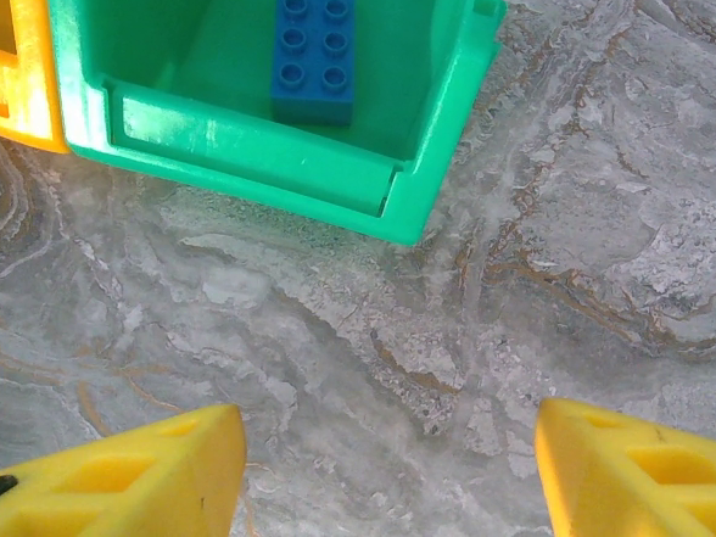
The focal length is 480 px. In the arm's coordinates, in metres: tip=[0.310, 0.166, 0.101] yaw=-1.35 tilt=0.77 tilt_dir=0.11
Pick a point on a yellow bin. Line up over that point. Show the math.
Yellow bin: pixel (27, 117)
Spot straight below the gripper: (364, 415)
Error right in the picture ~ -0.110 m
Error up in the picture ~ 0.091 m
Picture right, in the arm's axes = (cos(yaw), sin(yaw)) = (cos(-1.35), sin(-1.35)) = (0.219, -0.976)
Picture up, in the arm's axes = (-sin(yaw), cos(yaw)) = (0.976, 0.219)
Move = error right * picture right + error up * picture up = -0.110 * (0.219, -0.976) + 0.091 * (0.976, 0.219) = (0.065, 0.127) m
New position = tip + move = (0.310, 0.166) + (0.065, 0.127) = (0.375, 0.293) m
Length of the move = sqrt(0.065**2 + 0.127**2) = 0.143 m
Lined up already (within 0.02 m)? 0.143 >= 0.02, so no
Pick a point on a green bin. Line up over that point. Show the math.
Green bin: pixel (162, 34)
Spot straight below the gripper: (364, 415)
Error right in the picture ~ -0.077 m
Error up in the picture ~ 0.134 m
Picture right, in the arm's axes = (cos(yaw), sin(yaw)) = (cos(-1.35), sin(-1.35)) = (0.219, -0.976)
Picture up, in the arm's axes = (-sin(yaw), cos(yaw)) = (0.976, 0.219)
Move = error right * picture right + error up * picture up = -0.077 * (0.219, -0.976) + 0.134 * (0.976, 0.219) = (0.114, 0.104) m
New position = tip + move = (0.310, 0.166) + (0.114, 0.104) = (0.424, 0.270) m
Length of the move = sqrt(0.114**2 + 0.104**2) = 0.154 m
Lined up already (within 0.02 m)? 0.154 >= 0.02, so no
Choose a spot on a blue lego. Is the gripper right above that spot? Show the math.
Blue lego: pixel (312, 91)
Spot straight below the gripper: (364, 415)
Error right in the picture ~ -0.021 m
Error up in the picture ~ 0.117 m
Picture right, in the arm's axes = (cos(yaw), sin(yaw)) = (cos(-1.35), sin(-1.35)) = (0.219, -0.976)
Picture up, in the arm's axes = (-sin(yaw), cos(yaw)) = (0.976, 0.219)
Move = error right * picture right + error up * picture up = -0.021 * (0.219, -0.976) + 0.117 * (0.976, 0.219) = (0.110, 0.046) m
New position = tip + move = (0.310, 0.166) + (0.110, 0.046) = (0.420, 0.212) m
Length of the move = sqrt(0.110**2 + 0.046**2) = 0.119 m
Lined up (within 0.02 m)? 0.119 >= 0.02, so no
